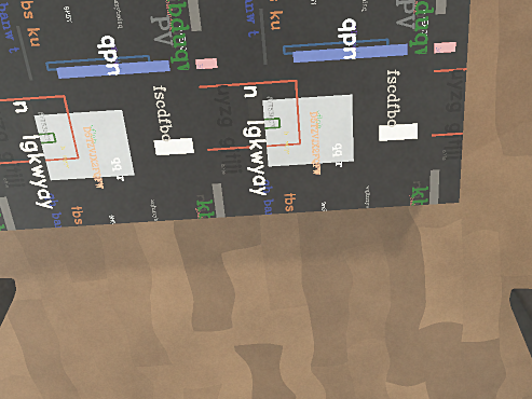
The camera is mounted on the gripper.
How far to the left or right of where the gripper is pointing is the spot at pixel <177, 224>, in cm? 4.0 centimeters to the left
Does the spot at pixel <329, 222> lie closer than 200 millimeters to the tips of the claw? yes
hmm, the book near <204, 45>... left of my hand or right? left
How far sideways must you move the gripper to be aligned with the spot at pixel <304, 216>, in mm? 14 millimeters to the right
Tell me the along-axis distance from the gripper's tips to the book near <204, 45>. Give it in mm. 114 millimeters
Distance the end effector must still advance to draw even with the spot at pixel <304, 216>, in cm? 13.7 centimeters
